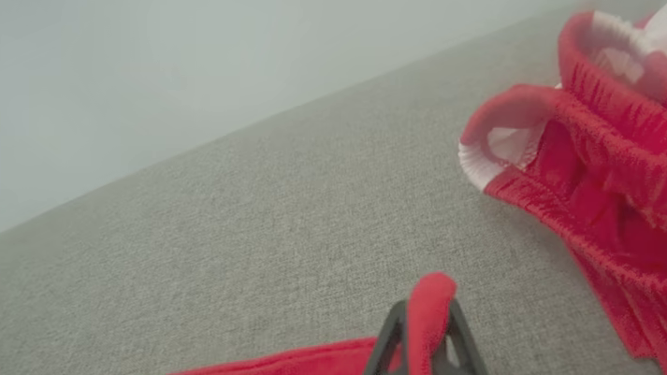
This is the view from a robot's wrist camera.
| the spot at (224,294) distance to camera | 22 cm |
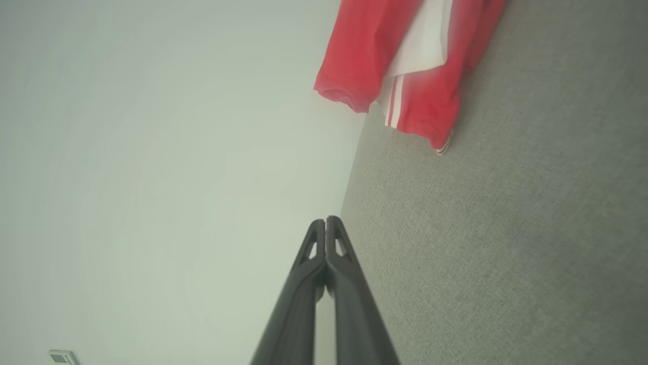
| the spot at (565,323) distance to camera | 12 cm |
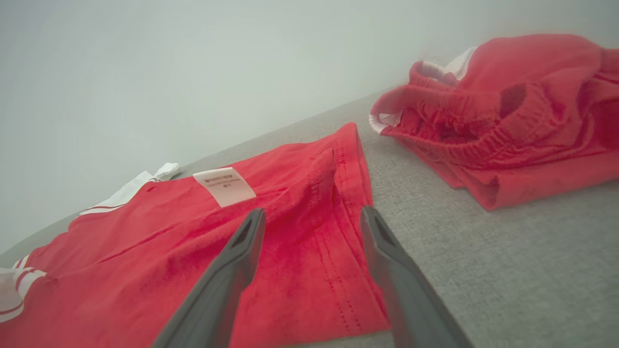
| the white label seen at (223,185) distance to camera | 15 cm |
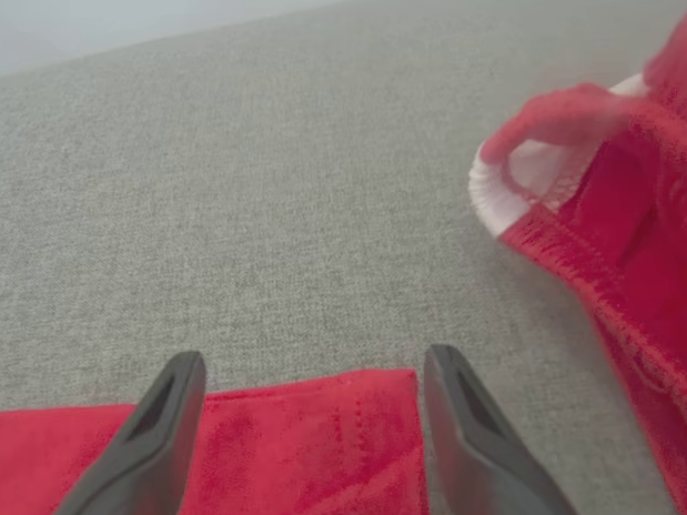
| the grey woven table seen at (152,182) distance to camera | 21 cm |
